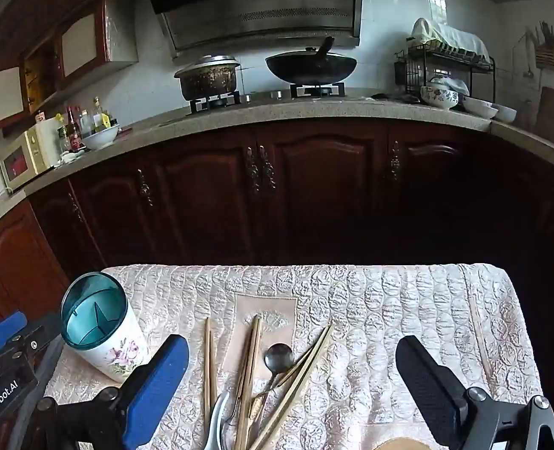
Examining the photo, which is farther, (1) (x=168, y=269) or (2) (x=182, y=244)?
(2) (x=182, y=244)

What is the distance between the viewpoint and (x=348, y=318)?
0.361 meters

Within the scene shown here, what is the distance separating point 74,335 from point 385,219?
0.913 metres

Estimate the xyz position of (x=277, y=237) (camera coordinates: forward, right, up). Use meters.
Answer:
(0.933, 0.003, -0.044)

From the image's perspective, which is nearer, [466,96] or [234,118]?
[234,118]

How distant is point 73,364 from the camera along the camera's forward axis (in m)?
0.324

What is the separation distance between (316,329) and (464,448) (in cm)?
34.4

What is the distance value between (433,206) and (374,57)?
809 millimetres

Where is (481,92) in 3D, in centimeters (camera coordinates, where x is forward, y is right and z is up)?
(89.1, 99.1, 72.7)

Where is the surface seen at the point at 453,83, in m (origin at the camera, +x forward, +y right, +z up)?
(0.845, 0.753, 0.669)

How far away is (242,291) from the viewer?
413mm

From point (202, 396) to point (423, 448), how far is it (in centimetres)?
29.2

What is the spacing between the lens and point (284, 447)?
218 mm

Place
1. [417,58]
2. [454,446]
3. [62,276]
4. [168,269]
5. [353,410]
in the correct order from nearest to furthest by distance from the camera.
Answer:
[454,446] < [353,410] < [168,269] < [417,58] < [62,276]

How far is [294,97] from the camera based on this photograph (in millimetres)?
934

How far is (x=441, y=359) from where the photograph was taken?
281mm

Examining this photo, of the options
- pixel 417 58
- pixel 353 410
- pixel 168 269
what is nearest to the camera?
pixel 353 410

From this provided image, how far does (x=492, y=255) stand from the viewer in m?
0.732

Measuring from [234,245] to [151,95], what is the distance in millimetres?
989

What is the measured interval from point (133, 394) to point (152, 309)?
415mm

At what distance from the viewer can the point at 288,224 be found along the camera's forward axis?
2.964 feet

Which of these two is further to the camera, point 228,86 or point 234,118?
point 228,86

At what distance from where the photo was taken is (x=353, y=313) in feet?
1.188
